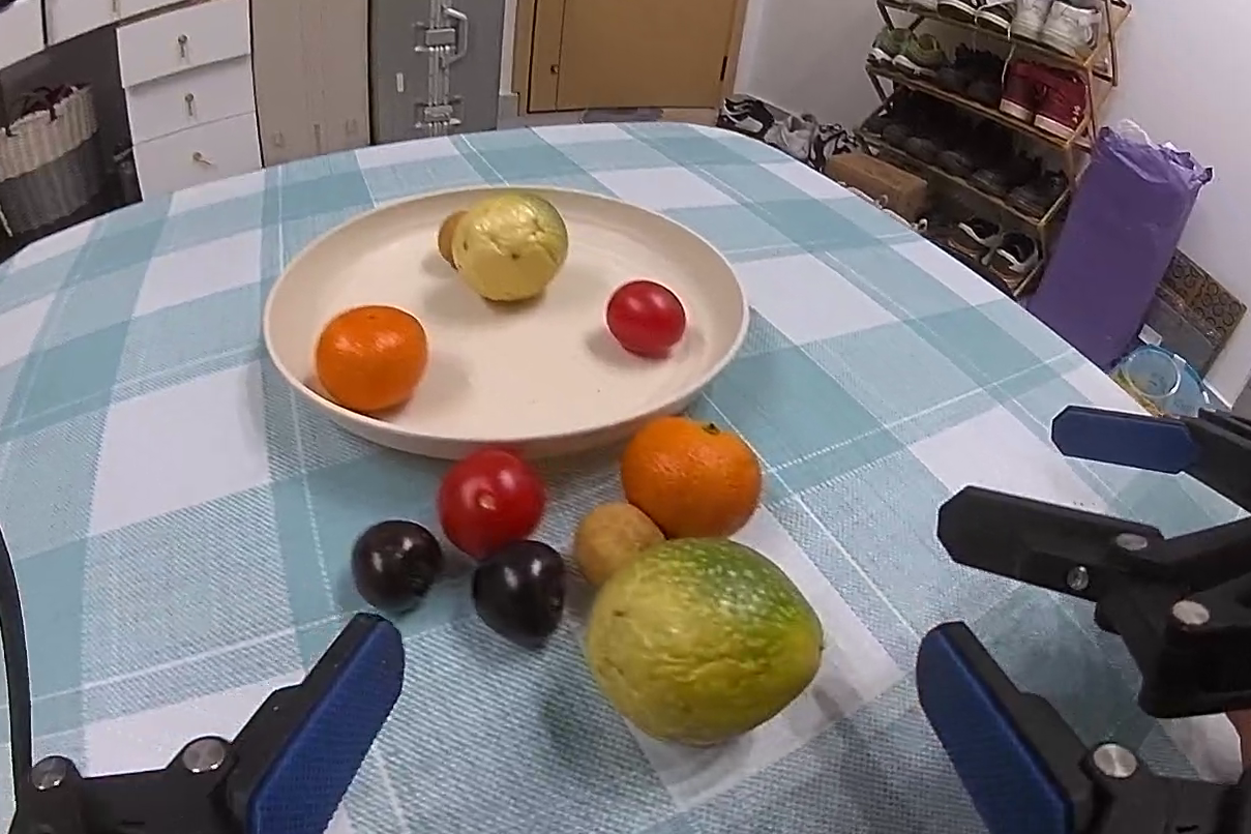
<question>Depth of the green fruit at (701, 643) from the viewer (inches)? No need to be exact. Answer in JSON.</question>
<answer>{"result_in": 5}</answer>
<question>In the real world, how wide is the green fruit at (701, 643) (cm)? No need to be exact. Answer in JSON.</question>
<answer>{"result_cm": 5}</answer>
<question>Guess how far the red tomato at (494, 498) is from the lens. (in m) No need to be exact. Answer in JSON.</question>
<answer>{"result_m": 0.18}</answer>
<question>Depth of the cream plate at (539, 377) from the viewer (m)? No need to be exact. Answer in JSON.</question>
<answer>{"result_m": 0.26}</answer>
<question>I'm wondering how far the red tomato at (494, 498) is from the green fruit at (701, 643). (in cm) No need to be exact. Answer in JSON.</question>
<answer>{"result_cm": 8}</answer>
